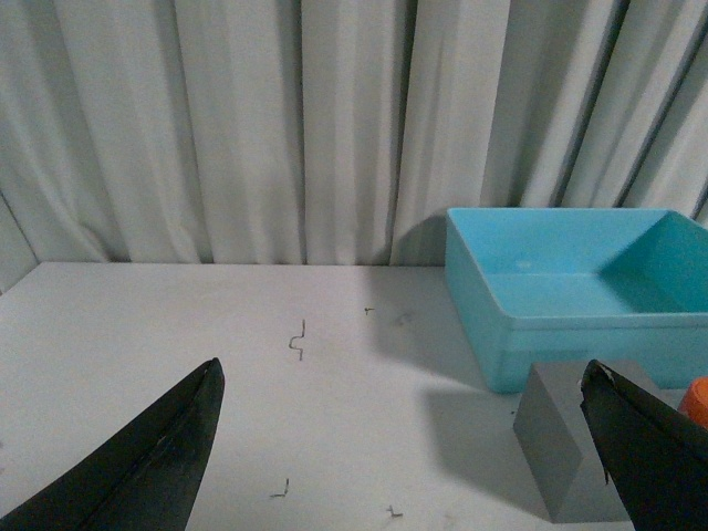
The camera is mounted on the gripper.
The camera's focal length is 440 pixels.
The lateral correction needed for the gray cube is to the right.
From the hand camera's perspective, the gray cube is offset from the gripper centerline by 8.4 in down.
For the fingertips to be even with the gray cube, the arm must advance 6.3 in.
